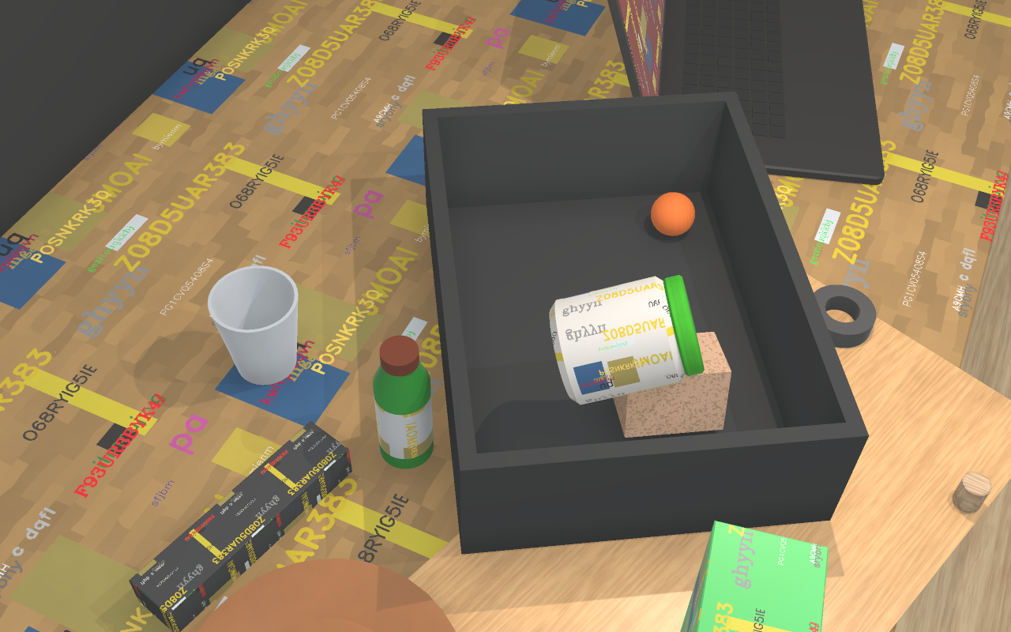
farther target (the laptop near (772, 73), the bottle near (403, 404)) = laptop
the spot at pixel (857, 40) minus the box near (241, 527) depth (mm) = 461
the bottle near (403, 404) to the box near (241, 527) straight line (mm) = 155
